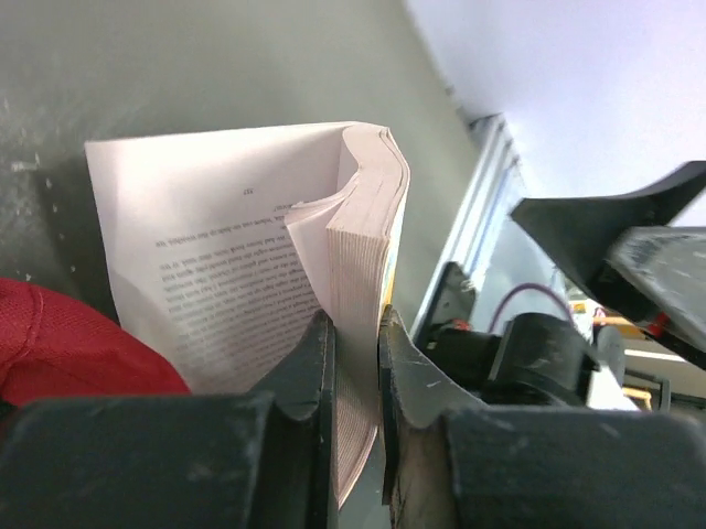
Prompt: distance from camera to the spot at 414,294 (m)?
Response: 0.423

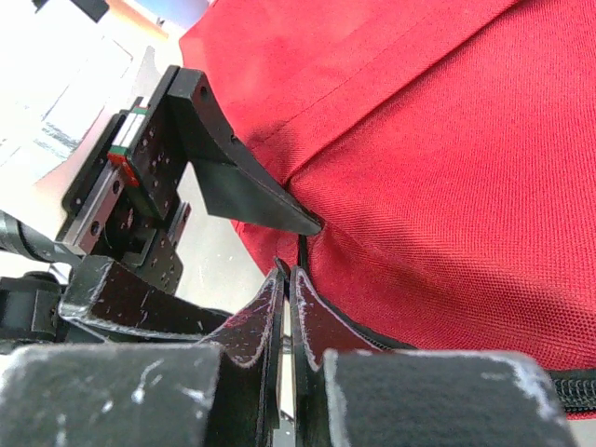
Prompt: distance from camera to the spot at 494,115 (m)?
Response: 0.182

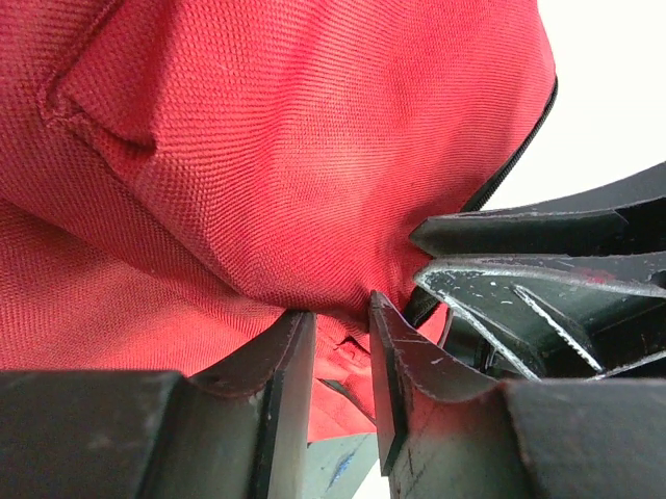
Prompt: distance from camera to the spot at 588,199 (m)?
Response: 0.164

